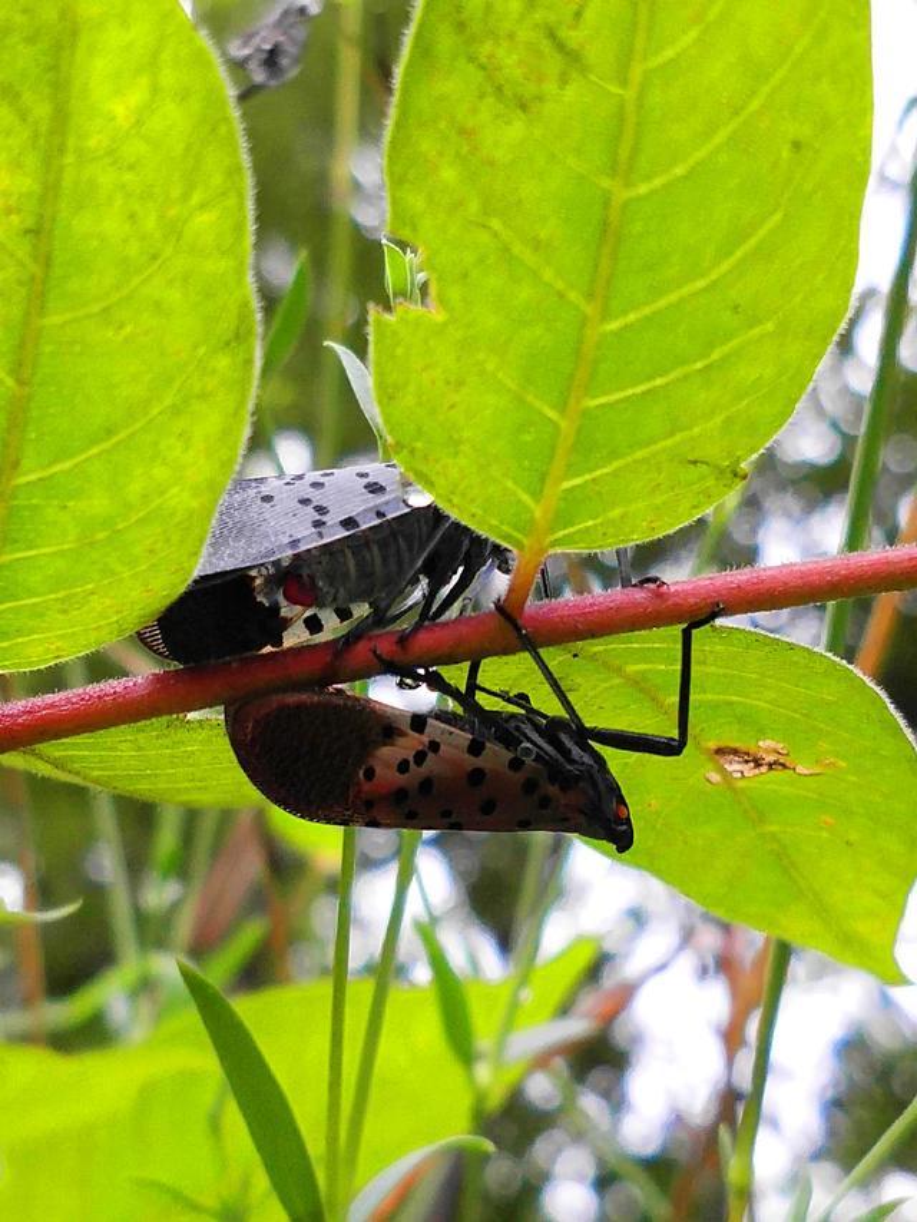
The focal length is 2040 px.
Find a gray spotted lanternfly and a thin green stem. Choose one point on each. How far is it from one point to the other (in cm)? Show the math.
Gray spotted lanternfly: pixel (446, 757), depth ≈ 13.5 cm
Thin green stem: pixel (337, 1032), depth ≈ 12.3 cm
Gap in the image plane ≈ 1.7 cm
Depth gap = 13.5 − 12.3 = 1.2 cm
Straight-line distance = √(gap in the image plane² + depth gap²) = √(1.7² + 1.2²) = 2.1 cm
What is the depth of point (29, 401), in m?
0.09
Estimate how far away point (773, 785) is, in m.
0.12
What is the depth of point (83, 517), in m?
0.09
